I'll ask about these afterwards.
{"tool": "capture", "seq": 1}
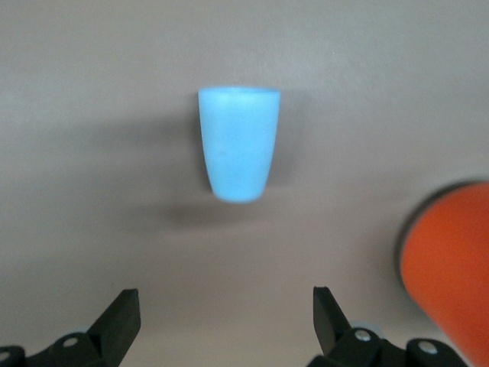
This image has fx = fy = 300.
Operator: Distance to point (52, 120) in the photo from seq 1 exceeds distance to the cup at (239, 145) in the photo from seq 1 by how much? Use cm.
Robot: Point (52, 120) in the photo from seq 1 is 4.7 cm farther back.
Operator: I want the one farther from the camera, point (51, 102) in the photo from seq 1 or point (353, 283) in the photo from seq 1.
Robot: Point (353, 283) in the photo from seq 1 is the more distant one.
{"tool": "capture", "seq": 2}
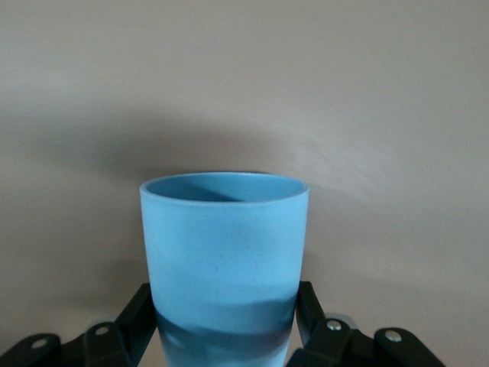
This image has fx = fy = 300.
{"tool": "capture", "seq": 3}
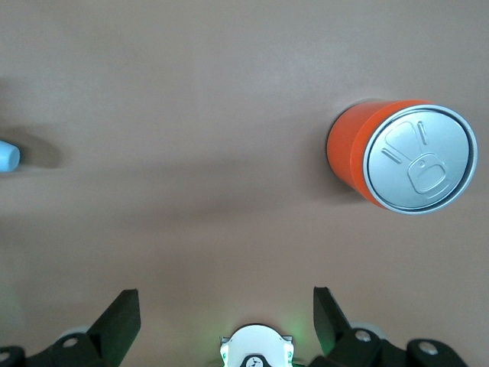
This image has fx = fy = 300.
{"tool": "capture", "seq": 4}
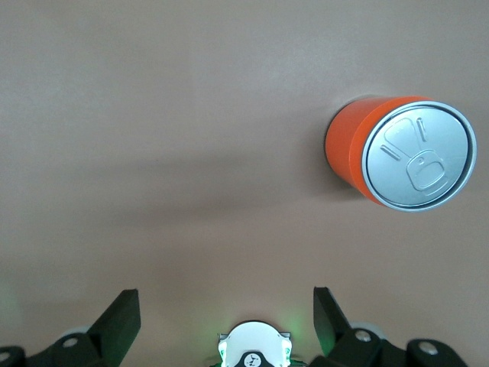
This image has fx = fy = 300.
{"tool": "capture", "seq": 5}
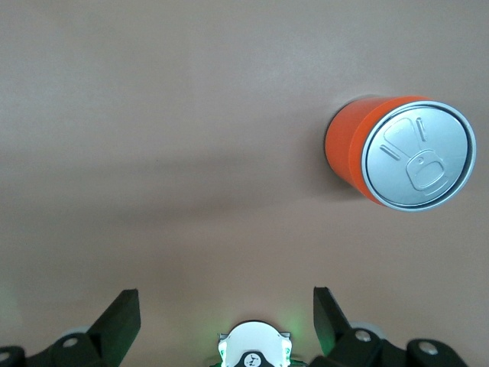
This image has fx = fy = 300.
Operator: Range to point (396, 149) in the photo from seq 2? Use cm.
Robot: Depth: 16.9 cm.
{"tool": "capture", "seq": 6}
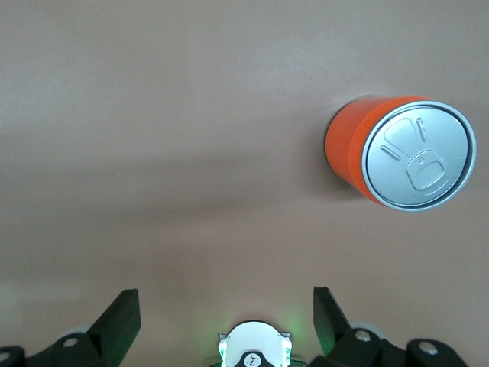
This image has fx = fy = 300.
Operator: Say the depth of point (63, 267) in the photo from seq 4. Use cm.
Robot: 71.9 cm from the camera.
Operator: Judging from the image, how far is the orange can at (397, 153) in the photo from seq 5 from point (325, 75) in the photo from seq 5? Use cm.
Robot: Close to 24.4 cm.
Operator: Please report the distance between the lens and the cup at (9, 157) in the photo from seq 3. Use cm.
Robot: Roughly 58.1 cm from the viewpoint.
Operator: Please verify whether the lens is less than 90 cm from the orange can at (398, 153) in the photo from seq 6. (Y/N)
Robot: Y.
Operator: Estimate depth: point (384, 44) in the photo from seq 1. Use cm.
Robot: Its depth is about 28.7 cm.
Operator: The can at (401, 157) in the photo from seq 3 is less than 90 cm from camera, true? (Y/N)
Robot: Y.
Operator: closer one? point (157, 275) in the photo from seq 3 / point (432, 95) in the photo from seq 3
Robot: Point (432, 95) in the photo from seq 3, it seems.
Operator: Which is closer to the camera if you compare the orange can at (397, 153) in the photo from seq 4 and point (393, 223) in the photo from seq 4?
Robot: The orange can at (397, 153) in the photo from seq 4 is nearer the lens.
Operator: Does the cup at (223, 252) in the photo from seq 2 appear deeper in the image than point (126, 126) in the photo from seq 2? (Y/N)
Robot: N.
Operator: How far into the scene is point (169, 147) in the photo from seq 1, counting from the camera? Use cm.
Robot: Estimated at 31.3 cm.
